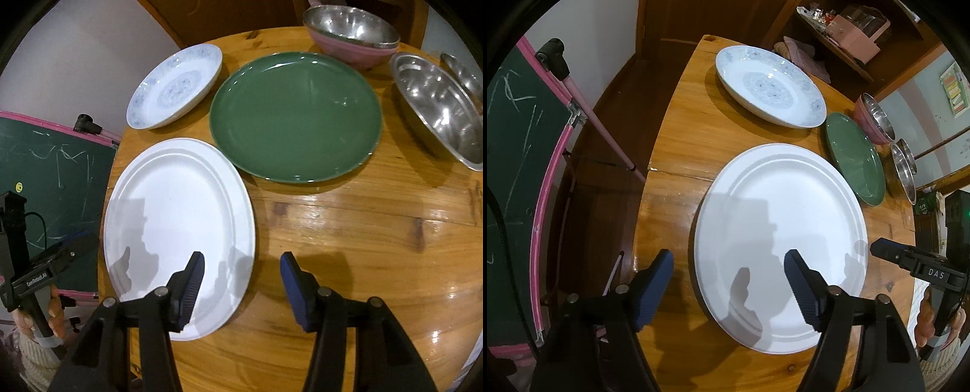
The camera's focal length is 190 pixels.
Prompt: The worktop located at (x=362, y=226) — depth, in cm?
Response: 13.3

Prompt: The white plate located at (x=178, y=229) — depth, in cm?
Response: 18.7

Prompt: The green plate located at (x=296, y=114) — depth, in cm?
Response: 16.3

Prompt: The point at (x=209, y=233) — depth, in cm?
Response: 17.2

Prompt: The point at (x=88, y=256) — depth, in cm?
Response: 40.7

